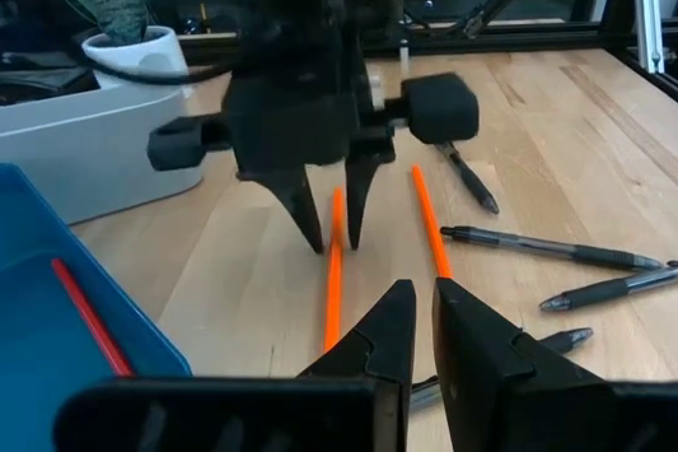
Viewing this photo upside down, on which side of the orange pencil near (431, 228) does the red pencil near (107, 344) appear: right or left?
Right.
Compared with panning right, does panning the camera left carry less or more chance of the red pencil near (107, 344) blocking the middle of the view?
More.
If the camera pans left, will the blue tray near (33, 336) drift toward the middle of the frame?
Yes.
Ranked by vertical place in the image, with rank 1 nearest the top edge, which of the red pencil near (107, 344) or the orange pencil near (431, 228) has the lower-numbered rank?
The orange pencil.
